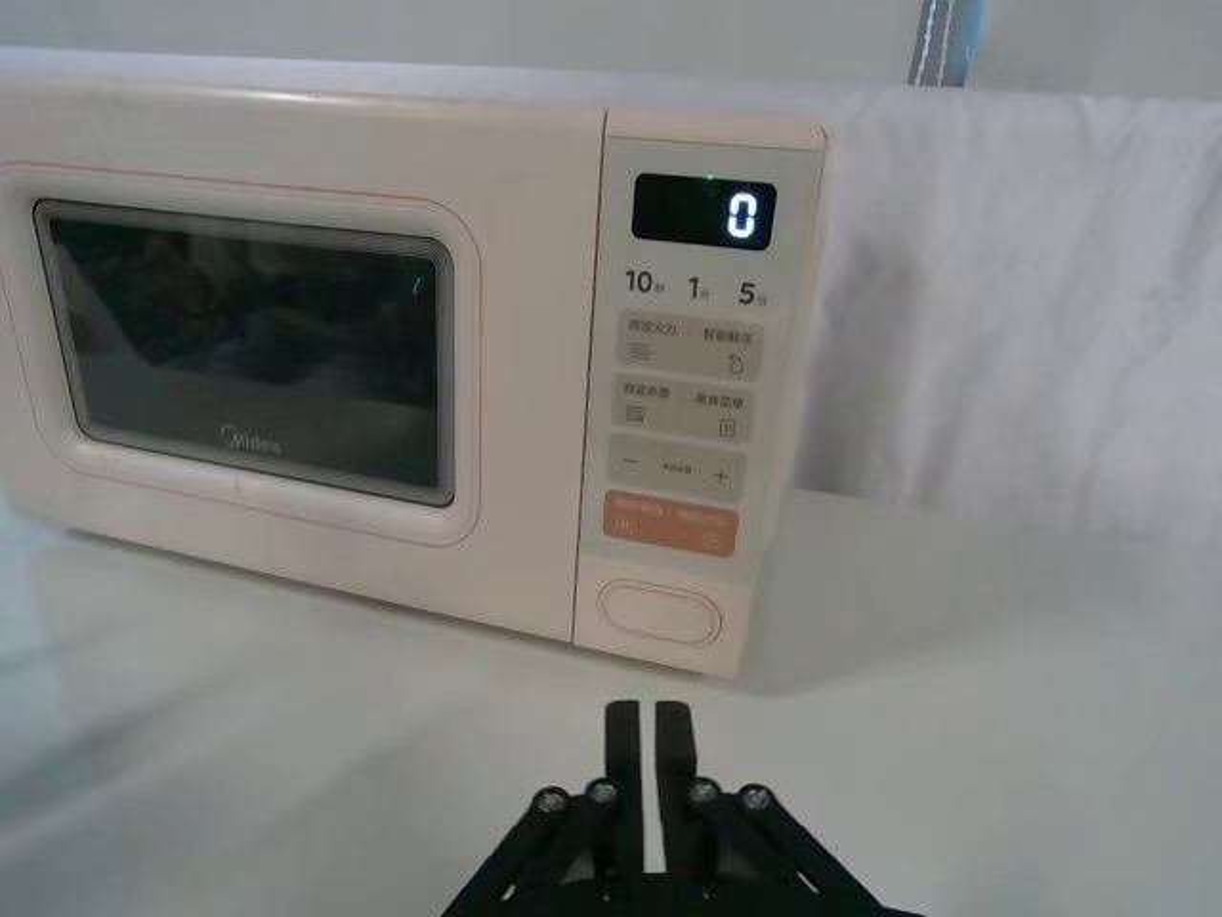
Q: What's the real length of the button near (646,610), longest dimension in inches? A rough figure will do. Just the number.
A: 2
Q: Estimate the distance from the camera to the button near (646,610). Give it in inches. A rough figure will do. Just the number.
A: 14
